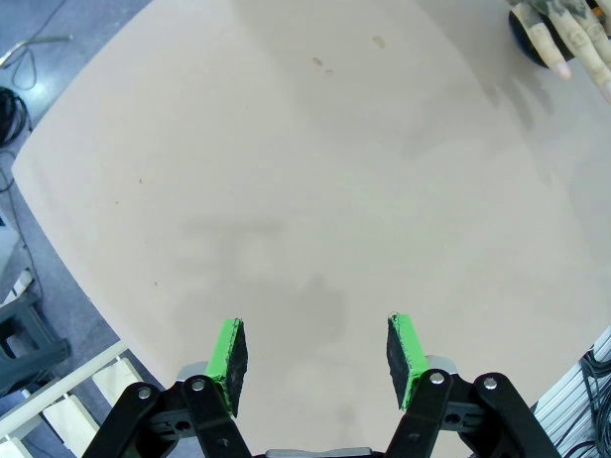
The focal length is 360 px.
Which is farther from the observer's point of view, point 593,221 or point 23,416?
point 23,416

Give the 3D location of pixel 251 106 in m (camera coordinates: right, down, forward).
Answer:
(-0.046, -0.104, 0.292)

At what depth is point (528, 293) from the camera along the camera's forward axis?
0.986 ft

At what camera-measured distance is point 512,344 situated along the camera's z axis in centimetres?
30.6

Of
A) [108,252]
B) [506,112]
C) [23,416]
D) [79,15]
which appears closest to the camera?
[506,112]

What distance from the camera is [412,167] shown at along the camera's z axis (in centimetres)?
29.3

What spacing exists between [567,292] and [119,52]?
0.511 m

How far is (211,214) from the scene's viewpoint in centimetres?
30.1

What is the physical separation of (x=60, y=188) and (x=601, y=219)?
56.2 cm

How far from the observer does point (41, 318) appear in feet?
3.829

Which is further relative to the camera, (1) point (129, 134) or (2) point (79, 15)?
(2) point (79, 15)

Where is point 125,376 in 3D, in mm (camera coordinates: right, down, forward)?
(-605, 491, 1033)

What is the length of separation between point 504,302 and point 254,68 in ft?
1.027

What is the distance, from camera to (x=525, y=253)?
297 millimetres

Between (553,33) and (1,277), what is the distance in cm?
183.5

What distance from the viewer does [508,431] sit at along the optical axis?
75 millimetres

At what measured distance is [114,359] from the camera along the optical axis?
106.9 cm

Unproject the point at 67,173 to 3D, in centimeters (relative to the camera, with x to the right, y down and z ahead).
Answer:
(-23.5, -5.6, 30.0)

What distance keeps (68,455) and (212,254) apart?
176.4 cm

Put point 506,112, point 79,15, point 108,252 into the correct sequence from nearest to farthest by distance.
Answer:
point 506,112, point 108,252, point 79,15

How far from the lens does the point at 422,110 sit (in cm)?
28.8

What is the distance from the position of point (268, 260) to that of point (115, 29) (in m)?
1.304

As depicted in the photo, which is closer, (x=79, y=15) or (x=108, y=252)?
(x=108, y=252)
